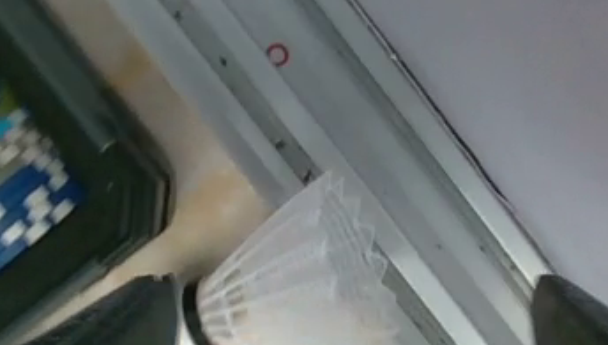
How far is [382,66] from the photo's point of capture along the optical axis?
31.5cm

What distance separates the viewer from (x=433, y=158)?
31.7cm

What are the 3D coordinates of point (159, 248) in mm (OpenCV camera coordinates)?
(-50, 27, 275)

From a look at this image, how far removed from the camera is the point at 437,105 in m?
0.32

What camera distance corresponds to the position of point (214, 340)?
0.25m

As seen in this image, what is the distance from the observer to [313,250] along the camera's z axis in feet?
0.73

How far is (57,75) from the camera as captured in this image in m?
0.22

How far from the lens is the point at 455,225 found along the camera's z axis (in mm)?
318

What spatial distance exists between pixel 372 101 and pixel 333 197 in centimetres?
9.3

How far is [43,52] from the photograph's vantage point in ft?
0.73

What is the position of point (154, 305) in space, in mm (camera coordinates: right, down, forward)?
(-26, 23, 135)

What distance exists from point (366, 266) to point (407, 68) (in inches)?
4.51

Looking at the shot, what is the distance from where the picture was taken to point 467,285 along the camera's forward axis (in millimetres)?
315

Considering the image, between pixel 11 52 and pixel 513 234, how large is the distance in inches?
8.05

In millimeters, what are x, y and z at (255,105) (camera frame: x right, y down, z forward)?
(-17, -25, 288)
